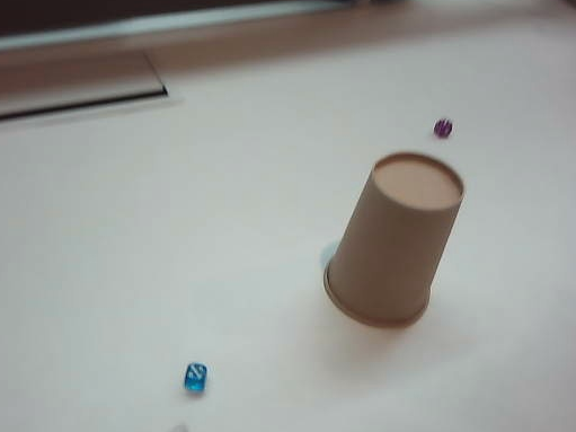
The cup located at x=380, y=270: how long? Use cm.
11.1 cm
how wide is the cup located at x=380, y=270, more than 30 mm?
yes
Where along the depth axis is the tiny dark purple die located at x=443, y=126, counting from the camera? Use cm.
49.4 cm
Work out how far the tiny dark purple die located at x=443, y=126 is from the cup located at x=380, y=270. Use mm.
254 mm
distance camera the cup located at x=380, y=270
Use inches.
12.2 in
